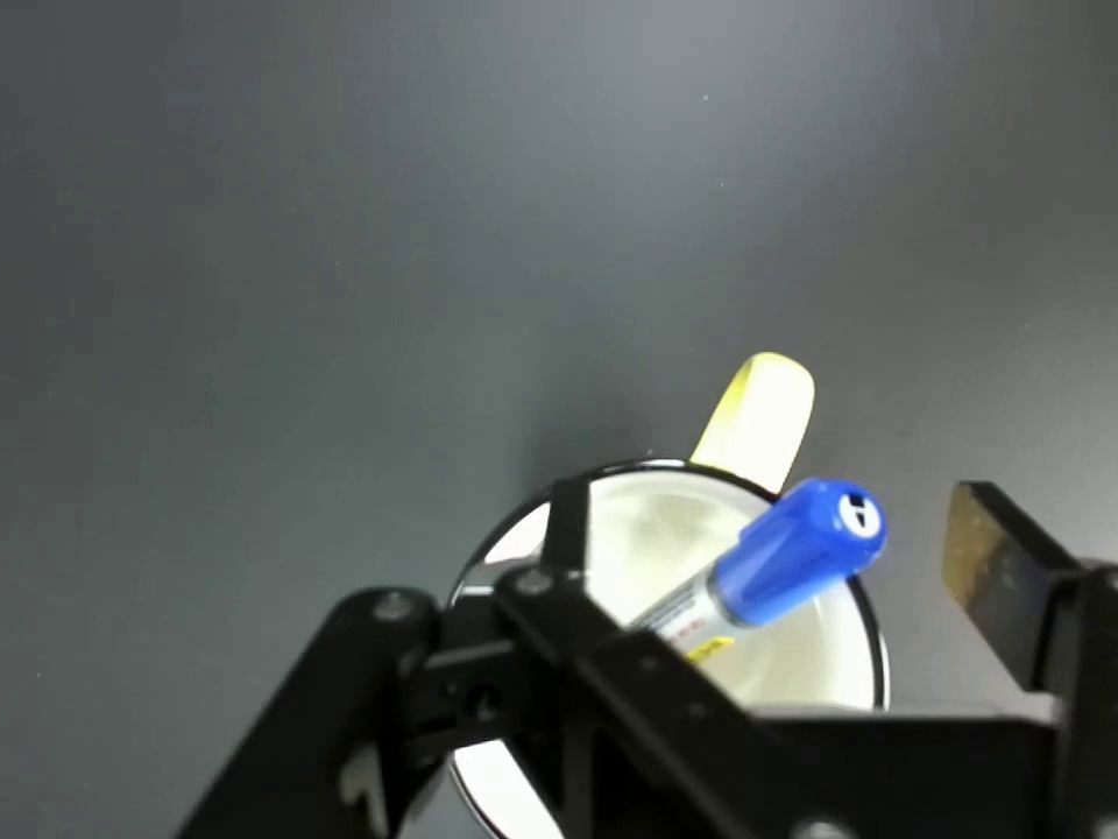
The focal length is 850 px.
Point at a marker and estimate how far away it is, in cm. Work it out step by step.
Location: (814, 540)
Edges: (737, 543), (790, 610)
Span in the image = √((790 - 737)² + (610 - 543)²) = 85 px
Physical span ≈ 1.6 cm
Depth = focal length · physical span / span in the image = 850 · 1.6 / 85 = 16.0 cm
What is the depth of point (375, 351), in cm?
27.0
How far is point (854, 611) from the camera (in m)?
0.17
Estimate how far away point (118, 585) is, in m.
0.27
